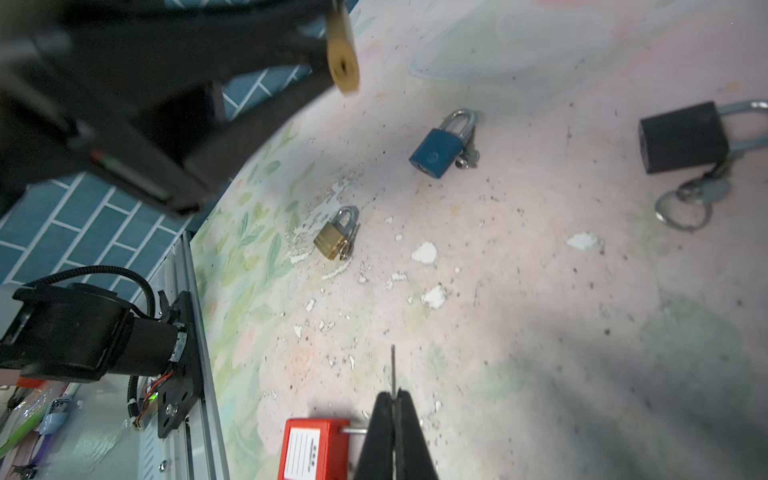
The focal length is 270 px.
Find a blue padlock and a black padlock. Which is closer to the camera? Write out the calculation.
Blue padlock: at (444, 145), depth ≈ 22.7 cm
Black padlock: at (684, 139), depth ≈ 13.8 cm
Compare the depths: 13.8 < 22.7
Answer: black padlock
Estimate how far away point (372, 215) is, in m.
0.26
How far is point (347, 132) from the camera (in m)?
0.35
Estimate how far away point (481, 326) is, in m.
0.17
